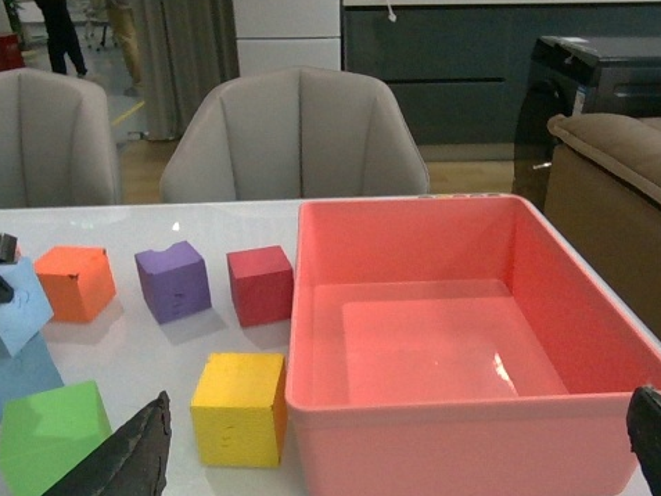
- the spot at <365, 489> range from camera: 13.8 in
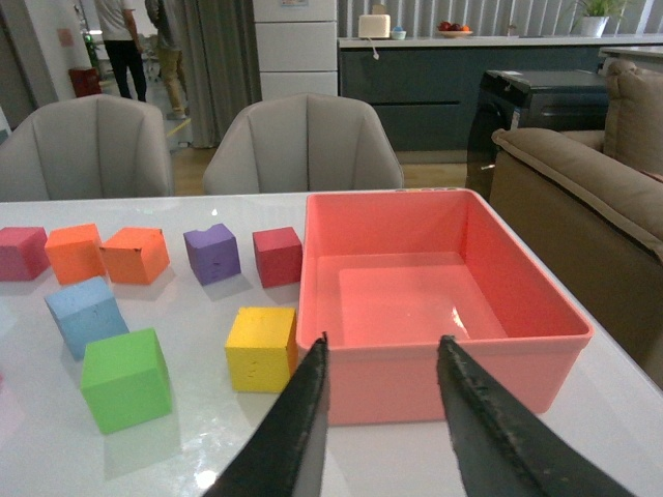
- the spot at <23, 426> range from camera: 15.3 in
